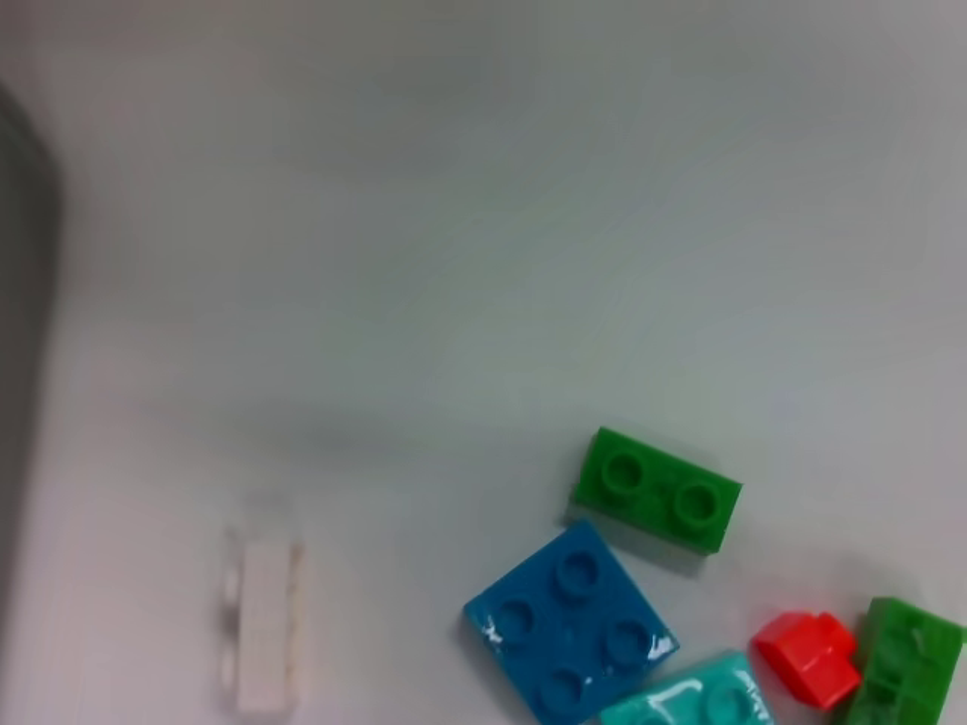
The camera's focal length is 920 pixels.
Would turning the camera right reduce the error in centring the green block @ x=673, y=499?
Yes.

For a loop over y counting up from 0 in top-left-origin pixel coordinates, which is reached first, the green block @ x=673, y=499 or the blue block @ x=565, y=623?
The green block.

